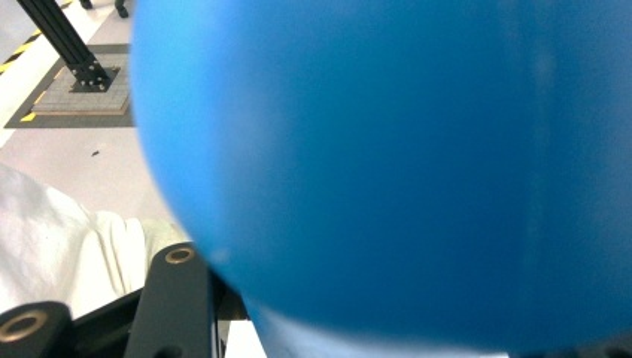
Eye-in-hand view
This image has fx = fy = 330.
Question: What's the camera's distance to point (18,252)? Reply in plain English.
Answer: I'd say 293 mm.

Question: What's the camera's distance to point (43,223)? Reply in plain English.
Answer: I'd say 327 mm.

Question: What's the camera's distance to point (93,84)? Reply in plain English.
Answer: I'd say 1743 mm.

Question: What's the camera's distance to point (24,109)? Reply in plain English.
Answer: I'd say 1645 mm.

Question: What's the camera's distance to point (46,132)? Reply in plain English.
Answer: I'd say 1531 mm.

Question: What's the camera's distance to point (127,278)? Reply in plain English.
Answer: I'd say 381 mm.

